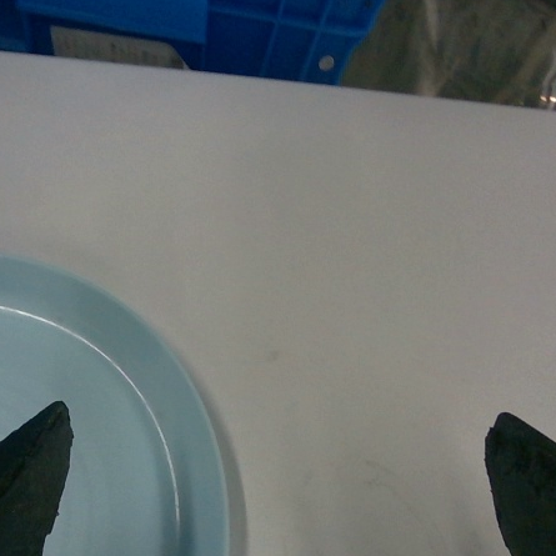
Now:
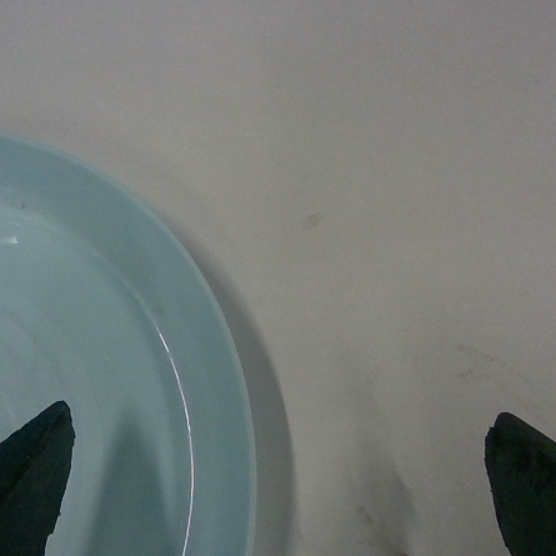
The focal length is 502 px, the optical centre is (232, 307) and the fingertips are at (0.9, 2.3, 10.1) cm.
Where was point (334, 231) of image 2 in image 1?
[288, 365]
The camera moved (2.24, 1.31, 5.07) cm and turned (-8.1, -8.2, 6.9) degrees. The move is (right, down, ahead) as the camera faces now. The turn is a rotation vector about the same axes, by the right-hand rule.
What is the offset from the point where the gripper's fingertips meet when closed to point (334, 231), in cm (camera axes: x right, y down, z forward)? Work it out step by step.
Match in image 1: (288, 365)
Lens distortion: small
Without the rotation = (288, 365) rotated by (8.1, 8.2, -6.9) degrees = (364, 283)
Shift in y = 283 - 231 = 52 px
Pixels from centre = 283 - 307 = -24 px
Depth = (focal length × move down - pixels from centre × move ahead) / shift = (502 × 1.31 - (-24) × 5.07) / 52 = (657.62 - (-121.68)) / 52 = 779.3 / 52 = 15.0 cm
Right of the camera = (x - centre x) × depth / focal length = (334 - 232) × 15.0 / 502 = 3.0 cm
Down from the camera = (y - centre y) × depth / focal length = (231 - 307) × 15.0 / 502 = -2.3 cm
Offset = (right, down, depth) - fingertips = (3.0, -2.3, 15.0) - (0.9, 2.3, 10.1) = (2.1, -4.6, 4.9) cm
Would the fingertips close on that exact spot? no
